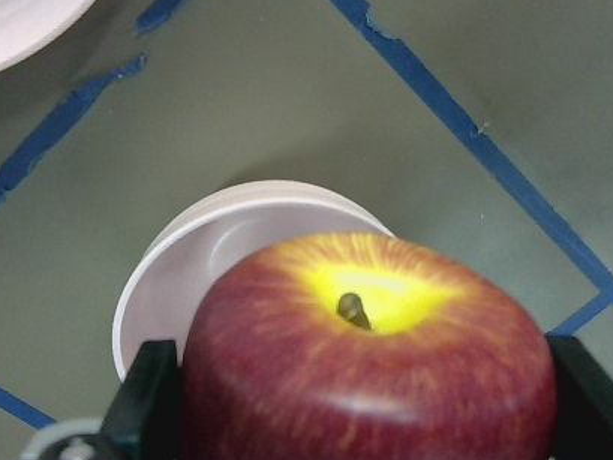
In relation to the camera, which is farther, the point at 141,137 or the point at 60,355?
the point at 60,355

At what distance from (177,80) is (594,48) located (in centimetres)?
16.6

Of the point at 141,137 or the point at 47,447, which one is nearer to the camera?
the point at 47,447

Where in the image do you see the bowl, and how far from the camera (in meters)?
(207,249), 0.303 meters

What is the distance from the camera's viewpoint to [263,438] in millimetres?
117

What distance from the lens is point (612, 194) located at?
1.024 feet

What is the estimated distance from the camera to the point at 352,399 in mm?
115

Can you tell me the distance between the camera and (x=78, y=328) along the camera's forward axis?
0.316 metres

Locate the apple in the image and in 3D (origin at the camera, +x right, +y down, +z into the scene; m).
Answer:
(367, 394), at (0.010, 0.027, 0.116)

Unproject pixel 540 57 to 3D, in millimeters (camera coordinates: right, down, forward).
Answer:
(94, -69, 278)

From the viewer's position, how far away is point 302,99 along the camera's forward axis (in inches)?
10.86

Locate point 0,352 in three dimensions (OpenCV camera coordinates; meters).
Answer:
(-0.137, 0.055, 0.317)

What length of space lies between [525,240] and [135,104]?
181mm

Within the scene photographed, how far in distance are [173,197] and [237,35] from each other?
0.072m

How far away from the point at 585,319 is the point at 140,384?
273mm

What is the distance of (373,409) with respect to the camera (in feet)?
0.376

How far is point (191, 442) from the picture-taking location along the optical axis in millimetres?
131

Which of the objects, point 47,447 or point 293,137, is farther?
point 293,137

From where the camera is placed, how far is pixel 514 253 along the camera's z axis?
32.2cm
